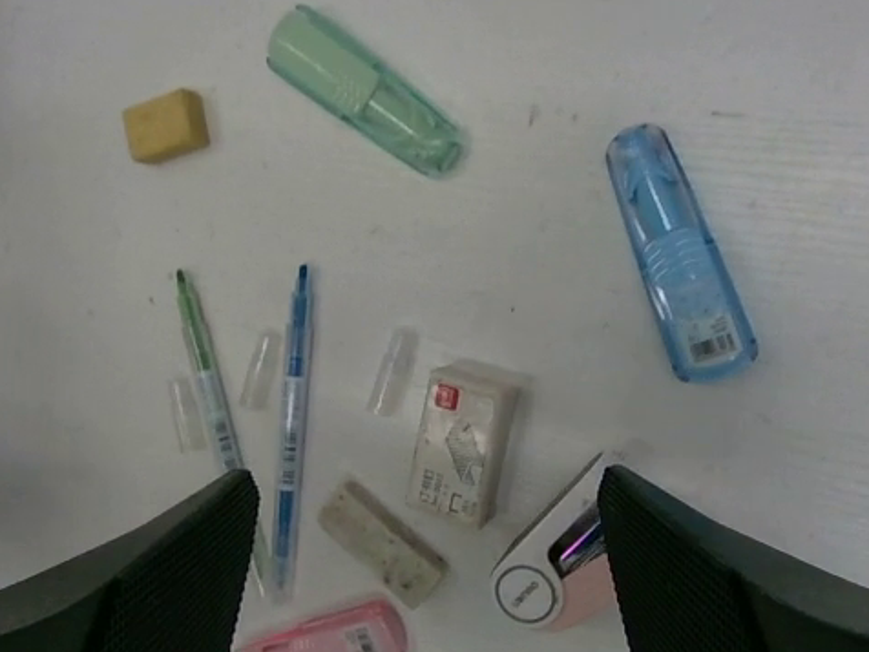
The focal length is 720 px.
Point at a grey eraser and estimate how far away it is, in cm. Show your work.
Location: (382, 543)
Opposite edges: (331, 495), (433, 589)
Size in the image = √((433 - 331)² + (589 - 495)²) = 139 px
True size ≈ 5.4 cm
Depth = focal length × true size / size in the image = 720 × 5.4 / 139 = 28.0 cm
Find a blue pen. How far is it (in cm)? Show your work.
Location: (291, 417)
Opposite edges: (279, 598), (305, 265)
Size in the image = √((305 - 279)² + (598 - 265)²) = 334 px
True size ≈ 14.4 cm
Depth = focal length × true size / size in the image = 720 × 14.4 / 334 = 31.0 cm
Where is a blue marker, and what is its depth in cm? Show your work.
Location: (680, 252)
Opposite edges: (633, 126), (722, 377)
Size in the image = √((722 - 633)² + (377 - 126)²) = 266 px
True size ≈ 8.5 cm
Depth = focal length × true size / size in the image = 720 × 8.5 / 266 = 23.0 cm
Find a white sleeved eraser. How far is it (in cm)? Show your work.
Location: (462, 444)
Opposite edges: (446, 516), (478, 364)
Size in the image = √((478 - 446)² + (516 - 364)²) = 155 px
True size ≈ 5.7 cm
Depth = focal length × true size / size in the image = 720 × 5.7 / 155 = 26.5 cm
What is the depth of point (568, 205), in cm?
24.8
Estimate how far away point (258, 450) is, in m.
0.309
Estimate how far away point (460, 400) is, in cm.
25.5
